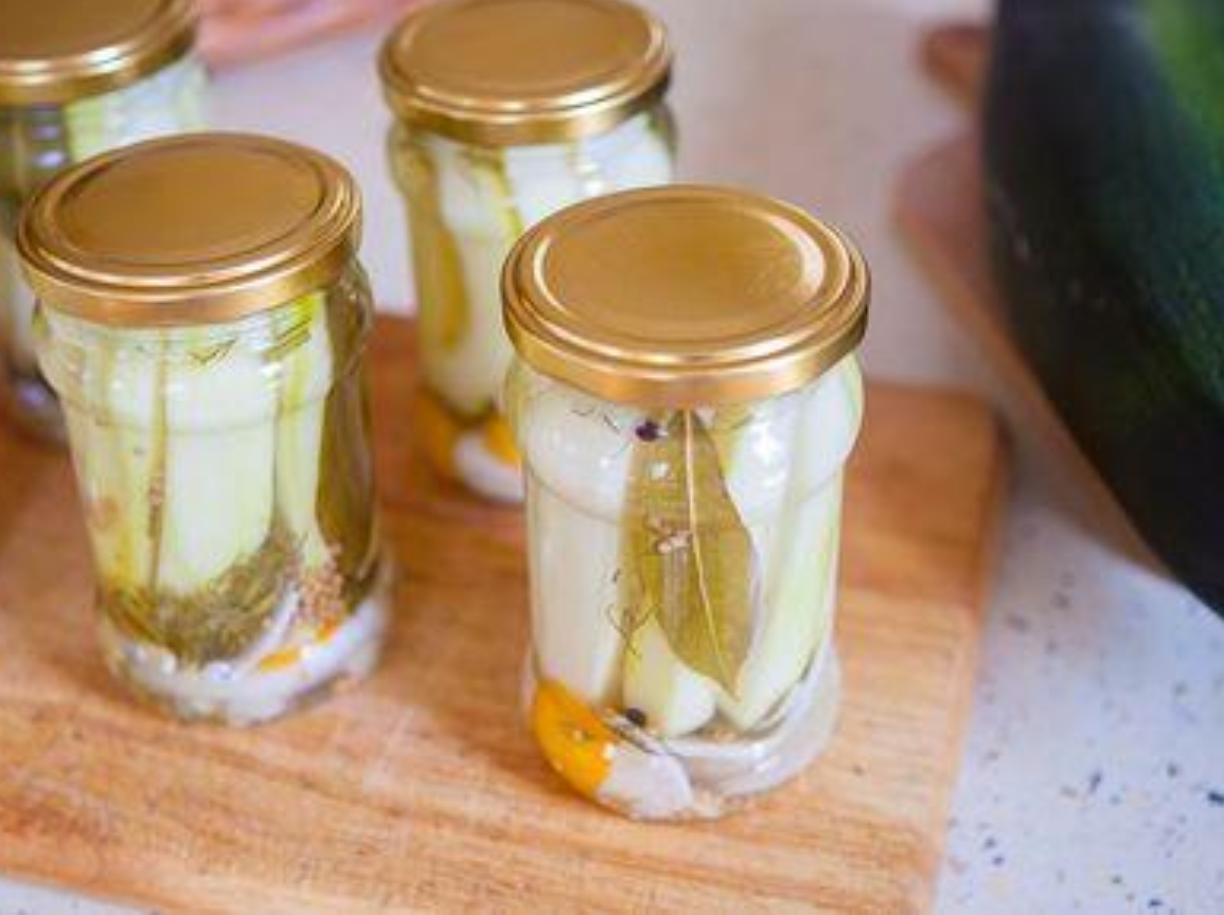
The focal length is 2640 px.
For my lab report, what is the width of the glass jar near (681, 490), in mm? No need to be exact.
61 millimeters

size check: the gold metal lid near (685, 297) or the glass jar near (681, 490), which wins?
The glass jar

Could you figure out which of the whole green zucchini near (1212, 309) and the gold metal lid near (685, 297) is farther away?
The whole green zucchini

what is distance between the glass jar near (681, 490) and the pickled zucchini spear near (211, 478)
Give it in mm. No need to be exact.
103 millimeters

